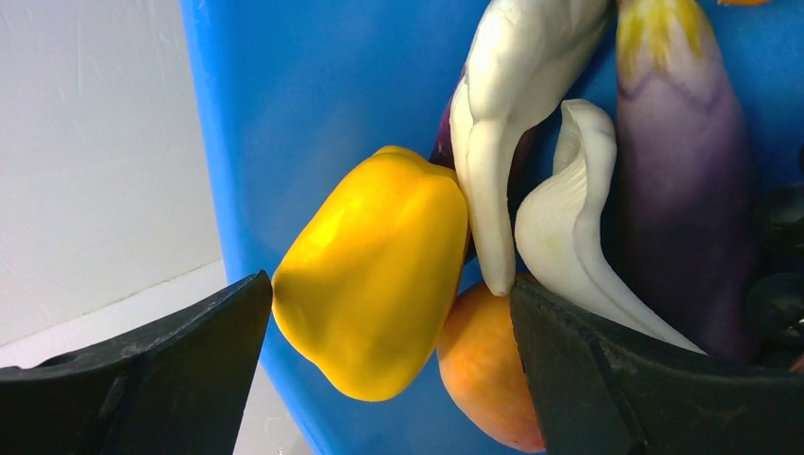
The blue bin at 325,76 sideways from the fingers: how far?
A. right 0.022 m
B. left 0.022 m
B. left 0.022 m
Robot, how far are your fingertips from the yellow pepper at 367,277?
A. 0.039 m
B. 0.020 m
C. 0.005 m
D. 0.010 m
B. 0.020 m
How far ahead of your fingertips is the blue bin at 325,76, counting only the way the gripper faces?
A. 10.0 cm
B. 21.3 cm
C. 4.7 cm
C. 4.7 cm
